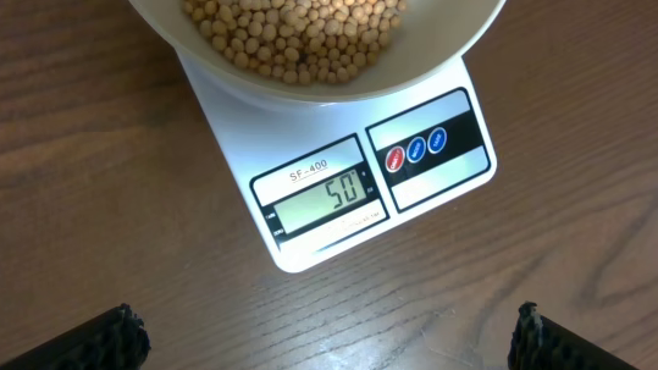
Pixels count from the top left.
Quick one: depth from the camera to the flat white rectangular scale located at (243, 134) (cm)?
22.1
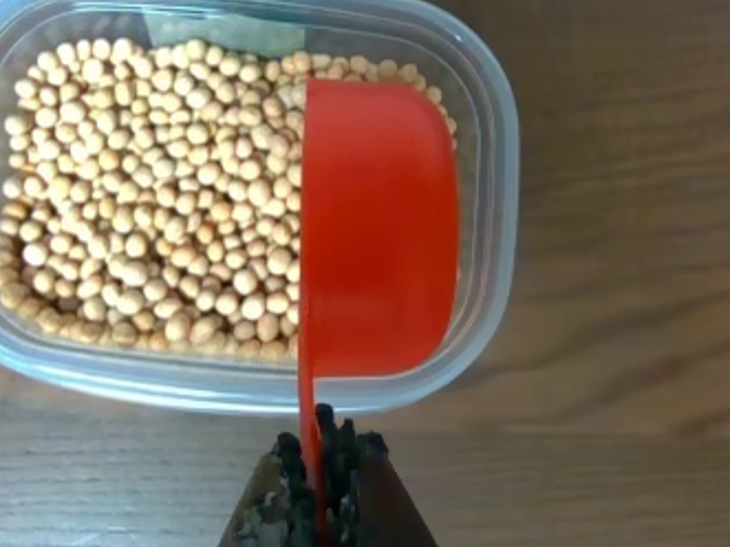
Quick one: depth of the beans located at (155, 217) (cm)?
20.4
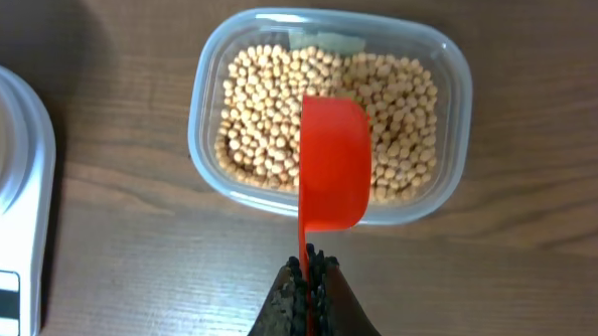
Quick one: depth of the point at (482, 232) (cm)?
24.6
